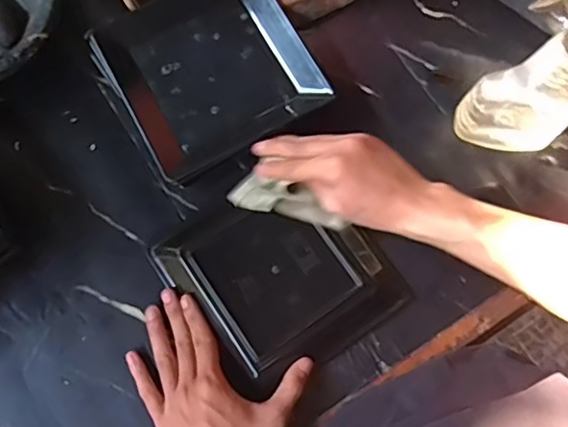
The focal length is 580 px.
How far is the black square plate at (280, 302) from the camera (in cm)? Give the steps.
Edges: (225, 367), (382, 255)
Actual span: about 19.0 cm
Span in pixels = sqrt((382 - 225)^2 + (367 - 255)^2) = 193 px
Distance = focal length * actual span / span in pixels = 580 * 19.0 / 193 = 57.1 cm
